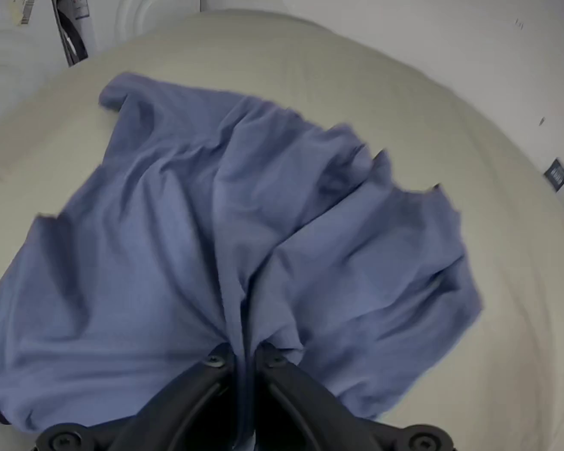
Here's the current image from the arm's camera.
Order point column 228, row 371 and point column 74, row 368 by distance to the camera: which is closest?
point column 228, row 371

Need depth of point column 59, row 363 from the camera. (Unit: inches)
4.2 inches

What's the camera's distance to point column 295, row 382? (Unit: inches)
2.8 inches

Check whether point column 87, row 161 lies at a greater depth than point column 165, row 403. Write 1 for yes and 0 for no.
1

How far into the scene is point column 108, row 118, counting from the camera? (Unit: inches)
11.2 inches

Length of the straight line joining point column 165, row 403 and point column 87, row 161? (Unit: inches)
11.9 inches

